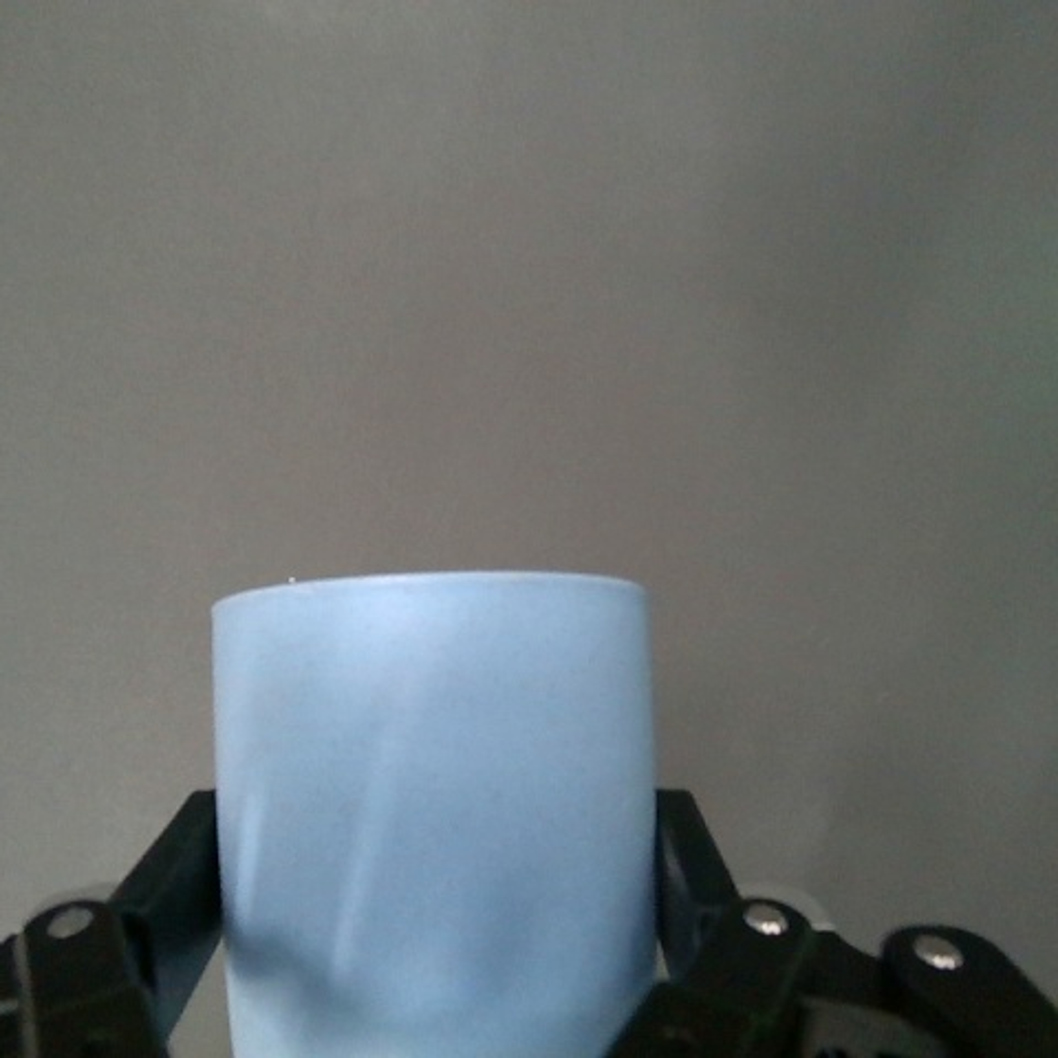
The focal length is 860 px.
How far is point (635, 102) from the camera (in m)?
0.441
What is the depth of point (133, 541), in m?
0.485
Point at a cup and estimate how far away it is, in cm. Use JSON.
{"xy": [439, 783], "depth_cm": 11.7}
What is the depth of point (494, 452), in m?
0.474
